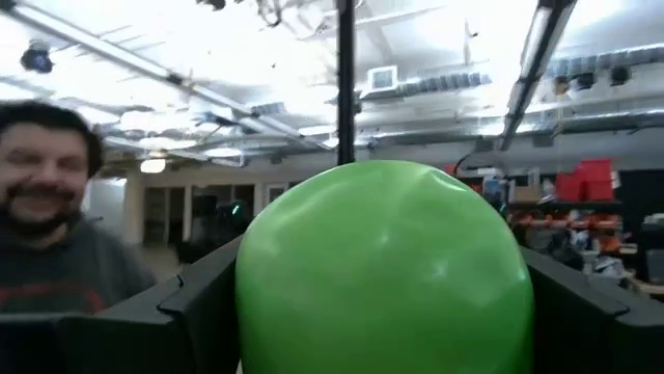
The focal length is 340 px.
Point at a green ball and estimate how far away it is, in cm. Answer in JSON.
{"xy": [384, 289], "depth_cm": 6.1}
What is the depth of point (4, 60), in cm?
301.9
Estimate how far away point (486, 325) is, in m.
0.060
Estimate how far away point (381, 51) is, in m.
2.886
